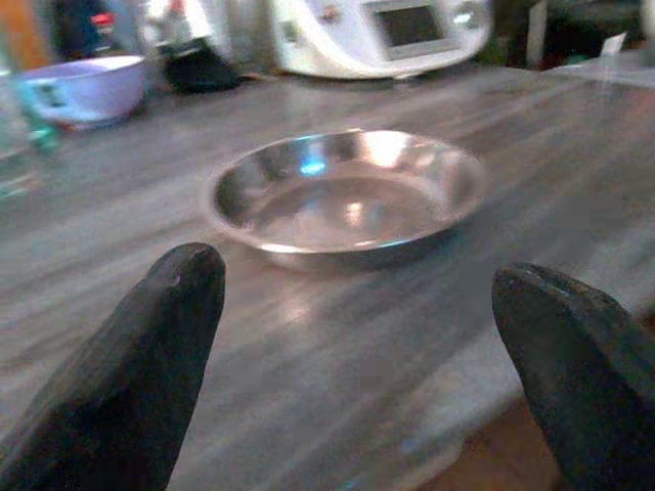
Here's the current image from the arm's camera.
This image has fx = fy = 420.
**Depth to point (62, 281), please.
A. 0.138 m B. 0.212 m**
B

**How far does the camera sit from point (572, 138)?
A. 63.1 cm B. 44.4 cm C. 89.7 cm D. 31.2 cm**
D

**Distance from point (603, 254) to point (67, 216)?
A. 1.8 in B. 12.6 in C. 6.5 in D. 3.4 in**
B

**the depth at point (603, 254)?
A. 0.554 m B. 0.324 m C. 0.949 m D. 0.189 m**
D

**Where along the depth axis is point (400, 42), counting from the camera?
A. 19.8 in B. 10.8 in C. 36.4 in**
A

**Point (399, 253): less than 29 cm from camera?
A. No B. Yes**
B

